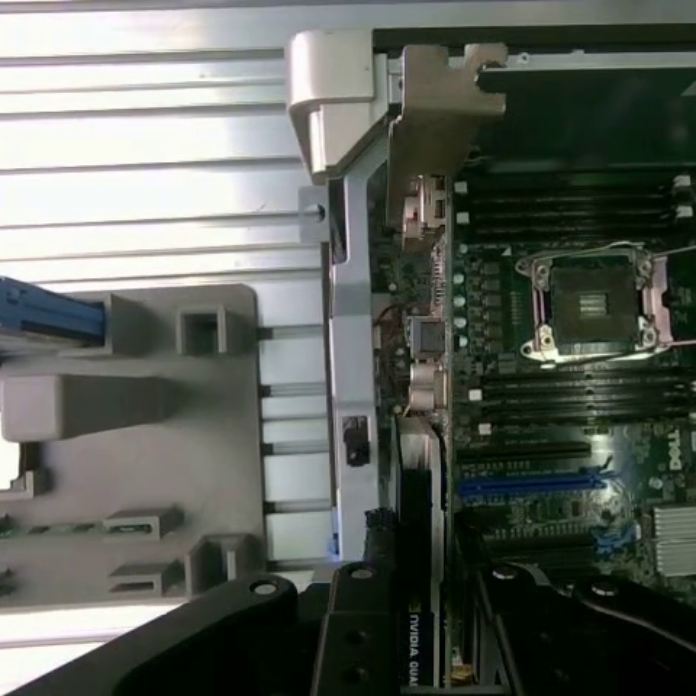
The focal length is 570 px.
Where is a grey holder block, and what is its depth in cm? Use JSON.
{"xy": [45, 406], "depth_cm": 24.8}
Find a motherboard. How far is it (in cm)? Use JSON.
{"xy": [622, 434], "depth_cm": 38.0}
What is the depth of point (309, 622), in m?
0.098
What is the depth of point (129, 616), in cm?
38.5
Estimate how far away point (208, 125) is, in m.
0.401
